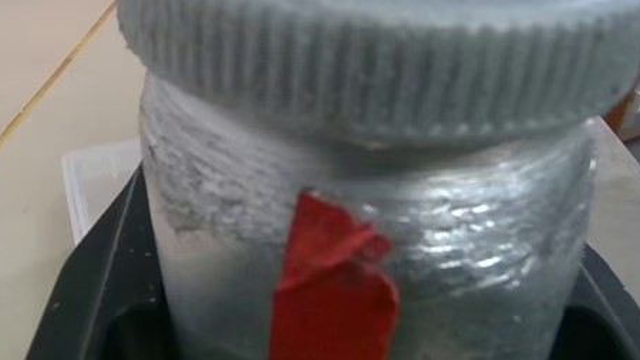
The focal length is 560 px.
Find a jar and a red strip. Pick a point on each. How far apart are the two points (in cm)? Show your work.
Jar: at (398, 54), depth: about 5.0 cm
Red strip: at (336, 303), depth: about 5.8 cm
Difference across the image: about 2.5 cm
Depth difference = 5.8 - 5.0 = 0.8 cm
Straight-line distance = sqrt(difference across the image^2 + depth difference^2) = sqrt(2.5^2 + 0.8^2) = 2.6 cm
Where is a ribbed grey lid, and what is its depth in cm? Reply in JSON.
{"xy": [367, 14], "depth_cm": 5.0}
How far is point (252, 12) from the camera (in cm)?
5.2
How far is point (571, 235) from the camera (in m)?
0.061
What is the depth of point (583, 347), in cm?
6.3
